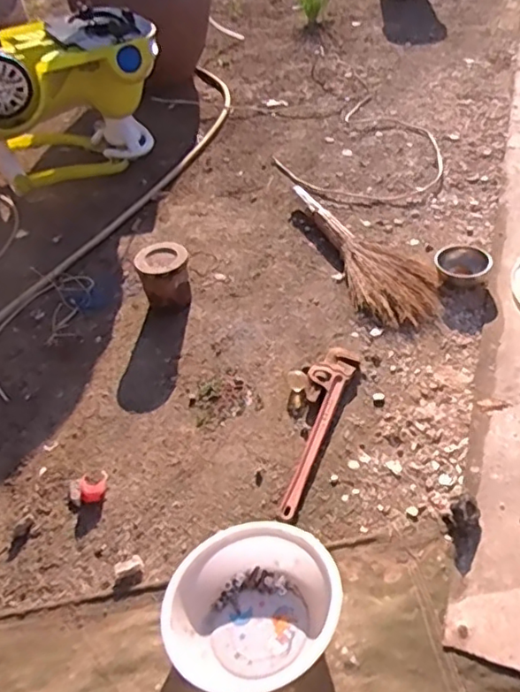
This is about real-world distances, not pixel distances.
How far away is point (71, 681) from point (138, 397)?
0.55 m

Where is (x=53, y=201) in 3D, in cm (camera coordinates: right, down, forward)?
(-64.7, -45.7, 183.3)

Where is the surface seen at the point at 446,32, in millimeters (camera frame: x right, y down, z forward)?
(802, -1355, 2393)

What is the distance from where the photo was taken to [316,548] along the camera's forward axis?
882mm

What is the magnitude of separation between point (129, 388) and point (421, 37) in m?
2.04

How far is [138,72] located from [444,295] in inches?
43.38

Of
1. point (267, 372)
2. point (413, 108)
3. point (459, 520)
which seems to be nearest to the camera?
point (459, 520)

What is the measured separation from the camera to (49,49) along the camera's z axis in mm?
1597

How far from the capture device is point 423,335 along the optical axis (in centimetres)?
126.8

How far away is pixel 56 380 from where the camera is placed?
4.429 ft

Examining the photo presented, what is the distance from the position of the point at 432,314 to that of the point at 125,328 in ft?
2.39

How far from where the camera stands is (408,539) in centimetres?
96.9

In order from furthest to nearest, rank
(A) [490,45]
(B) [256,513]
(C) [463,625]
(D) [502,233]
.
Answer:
(A) [490,45]
(D) [502,233]
(B) [256,513]
(C) [463,625]

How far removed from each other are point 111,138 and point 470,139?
3.912 feet

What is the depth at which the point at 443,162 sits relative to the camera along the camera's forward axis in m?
1.73

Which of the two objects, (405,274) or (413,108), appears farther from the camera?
(413,108)

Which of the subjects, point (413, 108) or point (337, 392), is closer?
point (337, 392)

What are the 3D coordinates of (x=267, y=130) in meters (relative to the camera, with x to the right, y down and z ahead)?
(0.027, -0.764, 2.011)

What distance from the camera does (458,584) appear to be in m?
0.89

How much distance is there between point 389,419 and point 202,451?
1.224 feet

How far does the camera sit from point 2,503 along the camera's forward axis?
1.13 m

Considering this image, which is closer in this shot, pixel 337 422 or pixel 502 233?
pixel 337 422

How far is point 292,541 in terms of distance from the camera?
2.969ft
